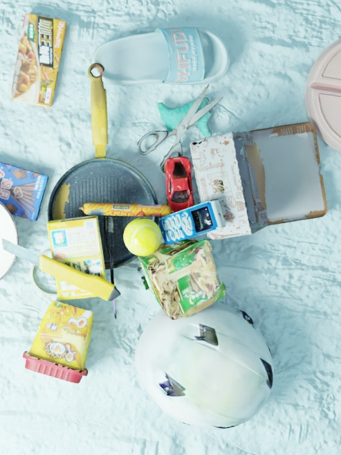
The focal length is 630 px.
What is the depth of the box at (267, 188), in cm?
112.0
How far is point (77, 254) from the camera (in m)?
1.086
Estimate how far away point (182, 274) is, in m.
1.047
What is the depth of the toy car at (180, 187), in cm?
112.9
